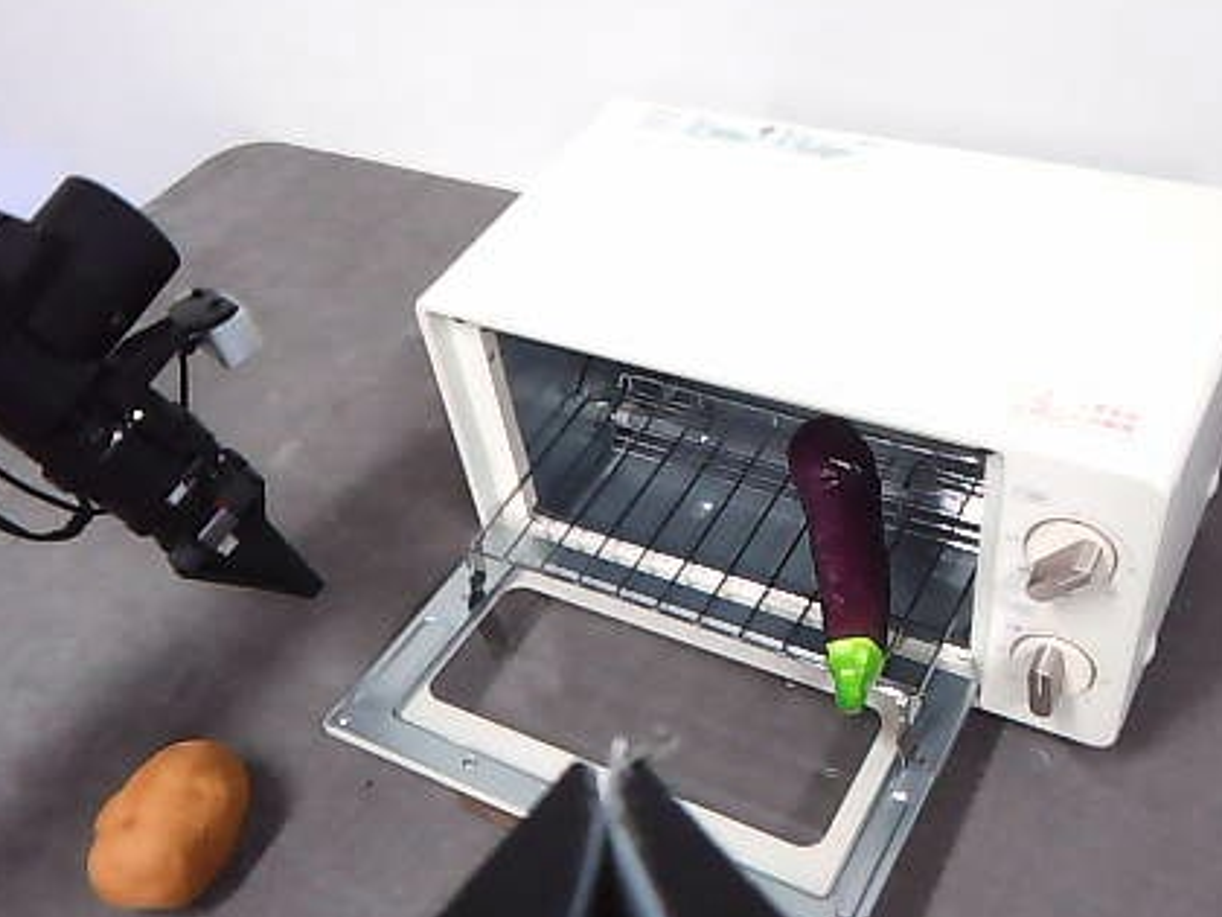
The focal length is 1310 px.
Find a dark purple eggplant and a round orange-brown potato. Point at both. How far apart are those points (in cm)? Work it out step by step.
Dark purple eggplant: at (830, 458), depth ≈ 63.4 cm
Round orange-brown potato: at (170, 822), depth ≈ 63.3 cm
Offset across the image ≈ 36.4 cm
Depth offset = 63.4 - 63.3 = 0.1 cm
Total distance = √(offset across the image² + depth offset²) = √(36.4² + 0.1²) = 36.4 cm
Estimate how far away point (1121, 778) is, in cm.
64.3
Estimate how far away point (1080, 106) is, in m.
0.809
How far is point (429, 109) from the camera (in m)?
1.082
